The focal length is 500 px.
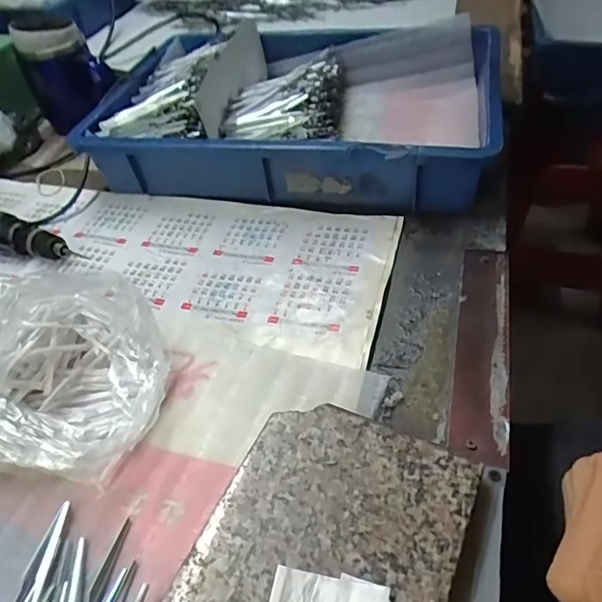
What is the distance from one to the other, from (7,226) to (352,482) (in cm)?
42.5

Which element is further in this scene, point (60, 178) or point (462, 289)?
point (60, 178)

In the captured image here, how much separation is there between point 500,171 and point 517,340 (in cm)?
75.4

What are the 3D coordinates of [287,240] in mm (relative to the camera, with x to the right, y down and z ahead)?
(-13, -59, 496)

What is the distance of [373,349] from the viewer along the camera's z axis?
390mm

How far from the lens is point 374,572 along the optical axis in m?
0.257

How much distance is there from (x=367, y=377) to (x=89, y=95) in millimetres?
569

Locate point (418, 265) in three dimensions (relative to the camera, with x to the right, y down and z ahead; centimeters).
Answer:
(10.4, -3.1, 44.6)

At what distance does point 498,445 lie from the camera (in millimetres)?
324

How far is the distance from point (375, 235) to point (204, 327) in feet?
0.606

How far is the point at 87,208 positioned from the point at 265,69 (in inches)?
12.54

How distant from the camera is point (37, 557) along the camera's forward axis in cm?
30.8

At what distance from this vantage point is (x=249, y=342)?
408 millimetres

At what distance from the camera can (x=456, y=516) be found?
27.0cm

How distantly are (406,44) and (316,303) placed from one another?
0.415 metres

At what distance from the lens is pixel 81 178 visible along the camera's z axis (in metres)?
0.608

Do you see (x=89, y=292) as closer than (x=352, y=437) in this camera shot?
No

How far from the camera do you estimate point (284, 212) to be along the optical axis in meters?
0.524

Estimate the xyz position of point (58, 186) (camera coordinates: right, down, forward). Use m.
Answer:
(-0.295, -0.139, 0.612)

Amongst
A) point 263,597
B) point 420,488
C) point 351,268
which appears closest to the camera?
point 263,597

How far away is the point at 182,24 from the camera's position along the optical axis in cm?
99.5

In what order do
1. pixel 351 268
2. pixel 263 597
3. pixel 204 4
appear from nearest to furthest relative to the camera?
1. pixel 263 597
2. pixel 351 268
3. pixel 204 4

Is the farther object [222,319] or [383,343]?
[222,319]
